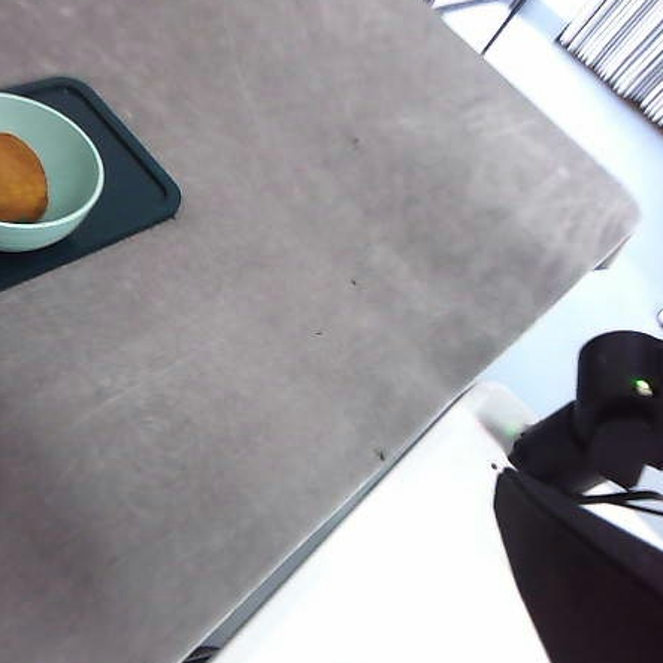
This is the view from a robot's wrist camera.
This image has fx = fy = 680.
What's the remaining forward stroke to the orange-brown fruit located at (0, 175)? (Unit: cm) 34.8cm
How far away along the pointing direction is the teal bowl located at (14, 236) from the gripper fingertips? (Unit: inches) 12.9in
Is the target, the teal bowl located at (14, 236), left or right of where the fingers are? left
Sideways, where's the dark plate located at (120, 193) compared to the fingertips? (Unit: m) left: 0.101m
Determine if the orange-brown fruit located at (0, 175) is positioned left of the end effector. yes
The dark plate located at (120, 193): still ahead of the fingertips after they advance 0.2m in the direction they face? yes
